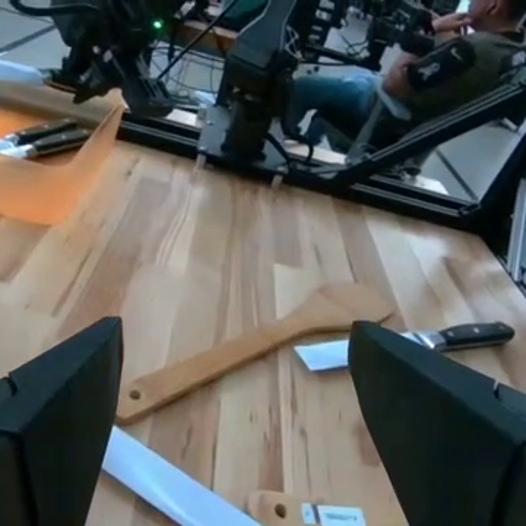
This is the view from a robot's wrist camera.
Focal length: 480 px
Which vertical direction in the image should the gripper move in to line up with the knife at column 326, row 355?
down
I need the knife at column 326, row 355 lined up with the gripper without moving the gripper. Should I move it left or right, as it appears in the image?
left
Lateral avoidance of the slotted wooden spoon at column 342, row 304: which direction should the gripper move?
left
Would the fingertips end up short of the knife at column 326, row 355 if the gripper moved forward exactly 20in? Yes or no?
No.
